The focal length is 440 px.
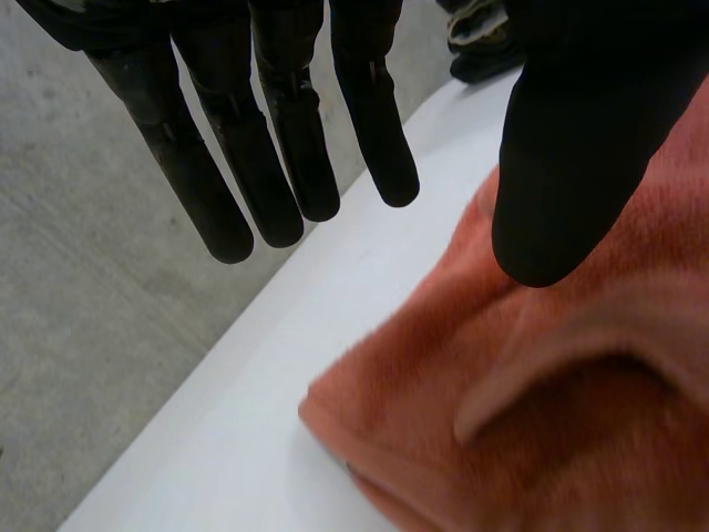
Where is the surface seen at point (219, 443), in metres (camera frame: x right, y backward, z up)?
(-0.106, -0.339, -0.136)

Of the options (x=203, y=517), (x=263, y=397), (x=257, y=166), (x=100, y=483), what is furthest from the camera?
(x=100, y=483)

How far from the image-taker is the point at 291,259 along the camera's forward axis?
2.097 ft

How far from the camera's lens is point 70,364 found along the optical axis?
0.496m

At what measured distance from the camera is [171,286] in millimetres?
566

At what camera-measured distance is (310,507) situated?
213mm

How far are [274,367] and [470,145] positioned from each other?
29.3 cm

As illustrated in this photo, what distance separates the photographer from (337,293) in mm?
399

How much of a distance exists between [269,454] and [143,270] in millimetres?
368

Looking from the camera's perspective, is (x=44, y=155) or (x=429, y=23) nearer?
(x=44, y=155)

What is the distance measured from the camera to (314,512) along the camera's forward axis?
0.208m

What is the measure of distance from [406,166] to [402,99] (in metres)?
0.750

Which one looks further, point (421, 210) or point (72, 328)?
point (72, 328)

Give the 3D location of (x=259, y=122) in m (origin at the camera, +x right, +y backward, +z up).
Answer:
(-0.028, -0.126, 0.043)

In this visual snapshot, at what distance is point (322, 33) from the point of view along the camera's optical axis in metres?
0.749

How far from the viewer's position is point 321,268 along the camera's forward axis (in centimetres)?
49.3

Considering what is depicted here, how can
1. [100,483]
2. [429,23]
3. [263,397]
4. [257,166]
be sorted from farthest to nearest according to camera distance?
[429,23] → [100,483] → [263,397] → [257,166]

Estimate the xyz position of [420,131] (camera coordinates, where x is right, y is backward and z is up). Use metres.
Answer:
(0.100, -0.673, 0.215)

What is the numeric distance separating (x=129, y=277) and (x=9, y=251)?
0.123 m

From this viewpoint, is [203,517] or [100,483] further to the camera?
[100,483]

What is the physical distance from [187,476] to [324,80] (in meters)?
0.634

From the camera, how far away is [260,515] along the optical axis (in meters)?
0.236

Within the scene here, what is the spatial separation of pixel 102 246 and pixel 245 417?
0.323 meters
